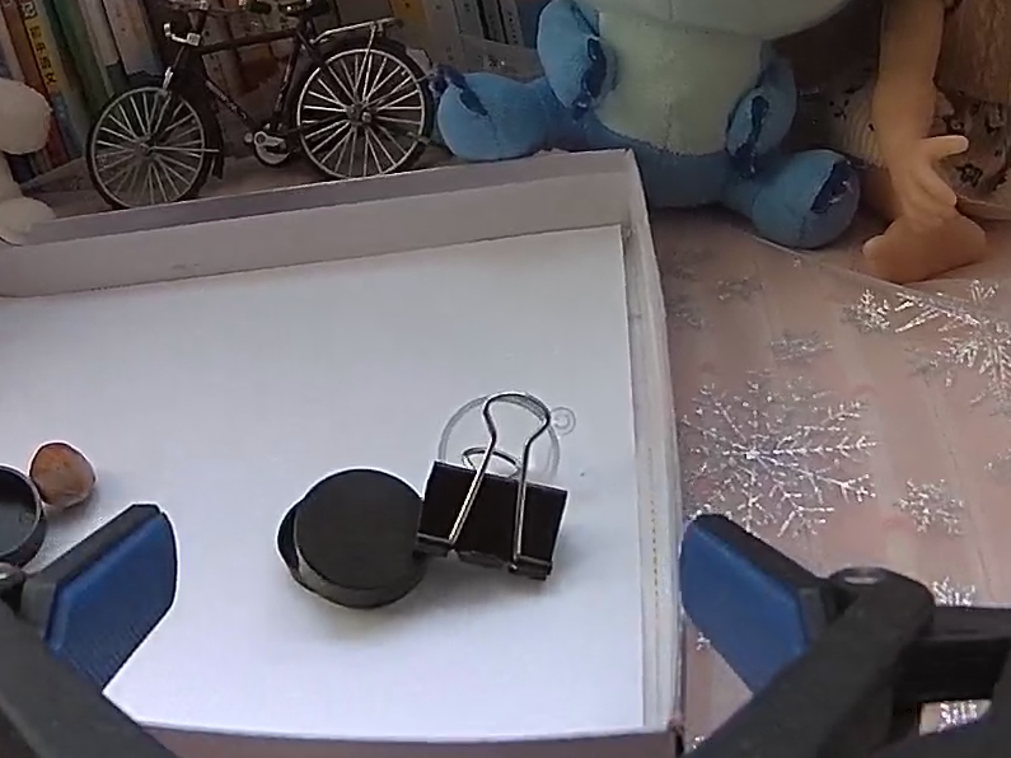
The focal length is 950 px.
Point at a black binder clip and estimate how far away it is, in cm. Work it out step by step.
Location: (486, 518)
Endpoints: (432, 467), (564, 493)
Size in the image = sqrt((564 - 432)**2 + (493 - 467)**2) = 135 px
Actual size ~ 3.2 cm
Depth = focal length * actual size / size in the image = 950 * 3.2 / 135 = 22.5 cm
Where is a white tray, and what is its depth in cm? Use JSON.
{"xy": [232, 351], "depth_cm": 32.6}
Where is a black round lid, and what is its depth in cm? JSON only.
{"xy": [352, 536], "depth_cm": 22.1}
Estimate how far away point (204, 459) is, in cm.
28.1
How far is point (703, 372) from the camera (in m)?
0.274
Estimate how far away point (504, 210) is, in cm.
34.4
